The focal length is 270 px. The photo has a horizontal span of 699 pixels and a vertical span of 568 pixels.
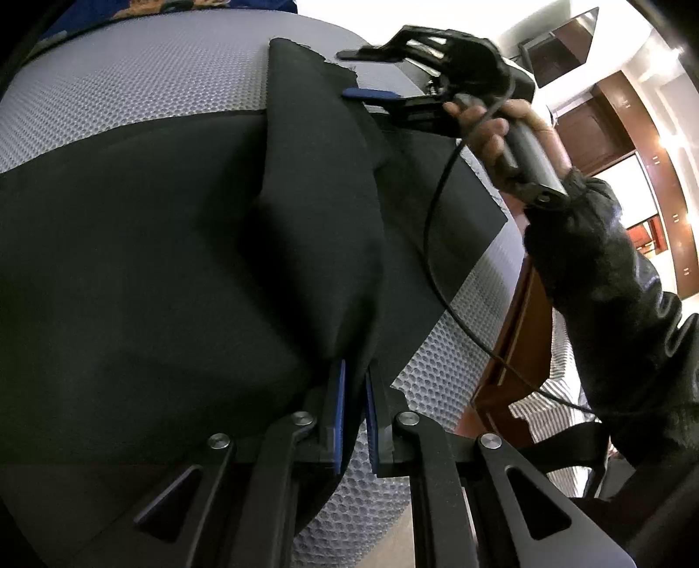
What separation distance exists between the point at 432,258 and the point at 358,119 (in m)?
0.14

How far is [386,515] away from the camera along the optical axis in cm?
11.6

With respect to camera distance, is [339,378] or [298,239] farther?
[298,239]

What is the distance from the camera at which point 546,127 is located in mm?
150

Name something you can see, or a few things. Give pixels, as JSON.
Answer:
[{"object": "grey honeycomb mattress", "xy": [131, 83]}]

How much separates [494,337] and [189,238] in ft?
0.84

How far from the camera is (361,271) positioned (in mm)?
149

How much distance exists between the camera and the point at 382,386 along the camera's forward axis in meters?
0.10

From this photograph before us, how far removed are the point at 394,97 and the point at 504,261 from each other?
0.24m

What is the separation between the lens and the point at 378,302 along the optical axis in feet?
0.49

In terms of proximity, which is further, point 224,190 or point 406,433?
point 224,190

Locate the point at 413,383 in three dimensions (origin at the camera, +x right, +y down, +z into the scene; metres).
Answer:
(0.039, 0.055, 0.157)

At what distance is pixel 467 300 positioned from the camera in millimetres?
221

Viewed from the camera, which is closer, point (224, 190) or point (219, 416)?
point (219, 416)

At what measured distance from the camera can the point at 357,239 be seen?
0.15 metres

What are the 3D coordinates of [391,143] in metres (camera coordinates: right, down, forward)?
(0.039, -0.147, 0.231)

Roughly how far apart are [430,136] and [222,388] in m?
0.35

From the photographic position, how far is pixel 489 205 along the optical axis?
0.34 metres
